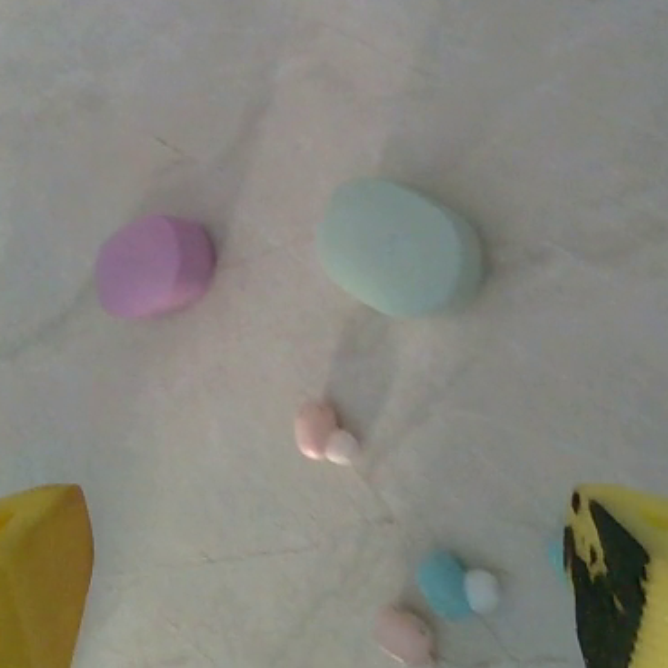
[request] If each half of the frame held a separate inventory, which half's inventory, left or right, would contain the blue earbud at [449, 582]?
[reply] right
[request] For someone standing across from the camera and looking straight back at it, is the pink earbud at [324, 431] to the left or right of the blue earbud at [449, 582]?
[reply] right
